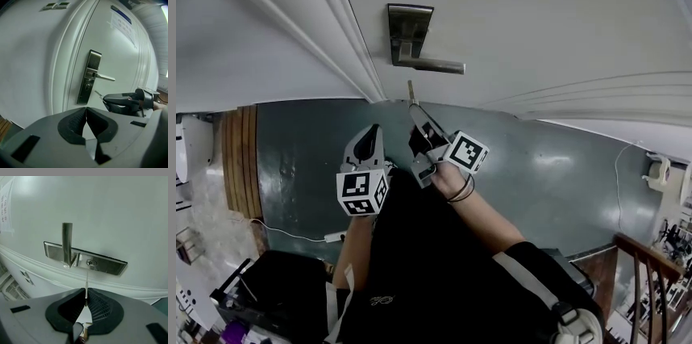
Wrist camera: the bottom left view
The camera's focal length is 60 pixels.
* **the point at (x=115, y=282) or the point at (x=112, y=215) farther away:** point at (x=115, y=282)
* **more remote of the point at (x=125, y=240) and the point at (x=113, y=264):** point at (x=113, y=264)
* **camera-to-keyhole at (x=91, y=263) distance (cm):** 21.1
